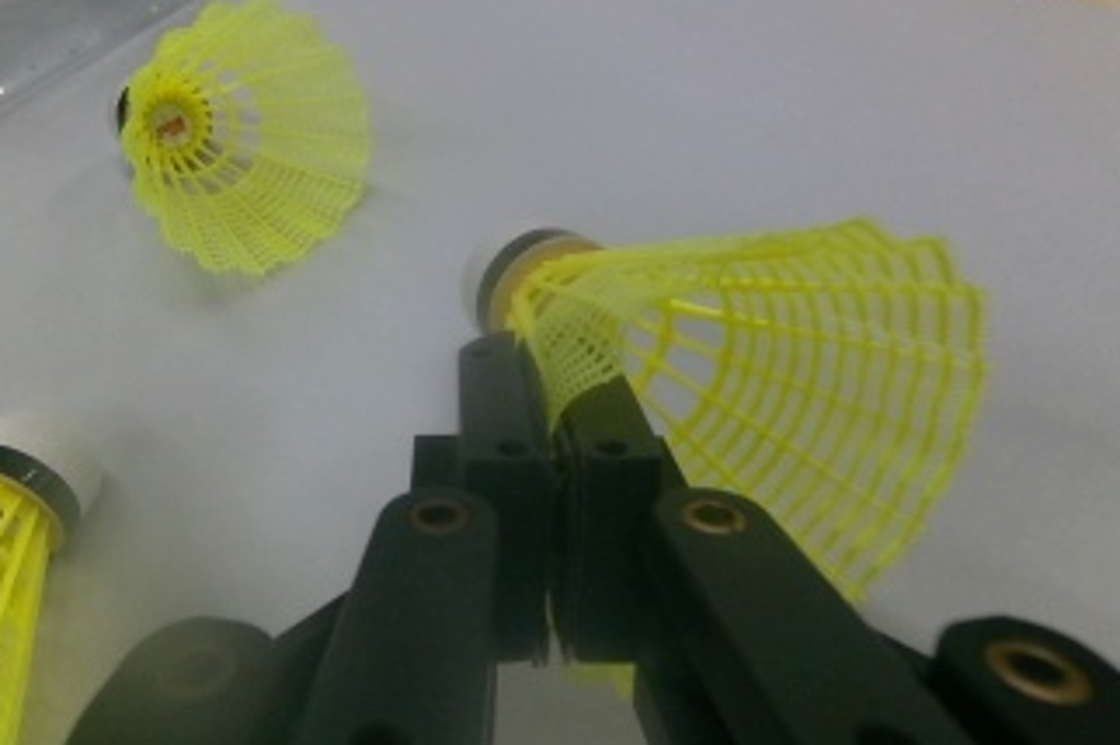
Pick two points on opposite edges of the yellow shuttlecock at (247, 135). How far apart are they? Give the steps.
True span: about 6.0 cm
Edges: (175, 33), (319, 238)
Apparent span = sqrt((319 - 175)^2 + (238 - 33)^2) = 251 px
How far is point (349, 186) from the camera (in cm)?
20.9
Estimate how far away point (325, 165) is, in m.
0.211
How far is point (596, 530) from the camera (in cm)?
7.6
